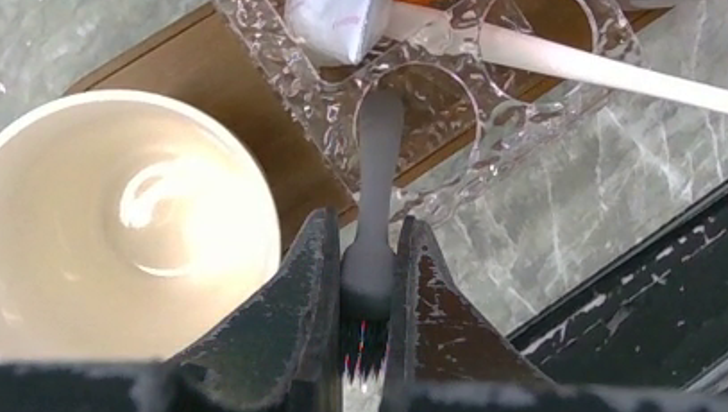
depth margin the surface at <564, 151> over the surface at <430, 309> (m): 0.247
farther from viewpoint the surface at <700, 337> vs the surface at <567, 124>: surface at <700, 337>
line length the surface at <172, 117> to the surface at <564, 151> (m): 0.195
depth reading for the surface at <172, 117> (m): 0.209
